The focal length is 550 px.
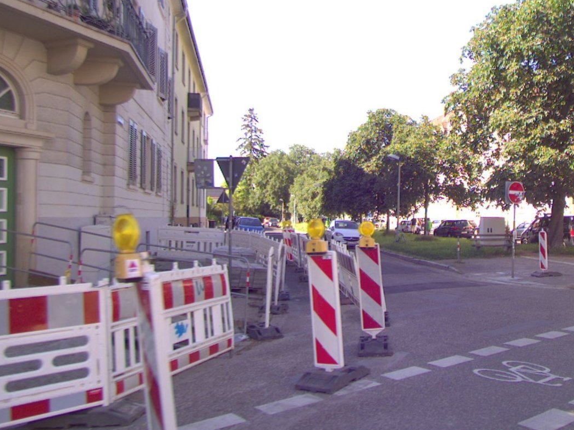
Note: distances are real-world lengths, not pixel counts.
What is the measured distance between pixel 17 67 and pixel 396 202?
31.1m

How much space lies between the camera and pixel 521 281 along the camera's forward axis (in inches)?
517

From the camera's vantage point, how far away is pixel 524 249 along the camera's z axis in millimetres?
20868

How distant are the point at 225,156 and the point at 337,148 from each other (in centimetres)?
3935

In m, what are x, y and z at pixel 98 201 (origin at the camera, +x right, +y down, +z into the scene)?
(-4.17, -0.29, 13.13)

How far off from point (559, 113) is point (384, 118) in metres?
19.3

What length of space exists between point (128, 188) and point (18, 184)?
5.18m

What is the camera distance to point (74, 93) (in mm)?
11148

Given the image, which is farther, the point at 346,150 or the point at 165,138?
the point at 346,150

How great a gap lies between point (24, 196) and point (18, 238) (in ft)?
2.27

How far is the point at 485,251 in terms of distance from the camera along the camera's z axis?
782 inches

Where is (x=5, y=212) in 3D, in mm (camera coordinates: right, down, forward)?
(-4639, -30, 9983)

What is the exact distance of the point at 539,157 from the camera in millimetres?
21696

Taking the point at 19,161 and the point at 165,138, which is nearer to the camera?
the point at 19,161

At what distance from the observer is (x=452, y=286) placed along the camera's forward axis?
12.0 m

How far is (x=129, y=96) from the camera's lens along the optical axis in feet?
50.1

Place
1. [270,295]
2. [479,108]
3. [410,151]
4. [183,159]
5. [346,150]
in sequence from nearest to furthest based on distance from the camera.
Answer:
[270,295] → [479,108] → [410,151] → [183,159] → [346,150]

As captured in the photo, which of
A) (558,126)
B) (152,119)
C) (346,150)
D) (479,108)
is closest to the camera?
(152,119)

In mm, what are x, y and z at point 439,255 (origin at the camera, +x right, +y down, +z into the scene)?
(5666, 1432, 19686)

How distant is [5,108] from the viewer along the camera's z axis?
9.96 meters

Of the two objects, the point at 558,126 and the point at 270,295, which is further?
the point at 558,126

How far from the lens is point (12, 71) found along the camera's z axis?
32.3 ft

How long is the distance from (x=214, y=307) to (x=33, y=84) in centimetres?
483
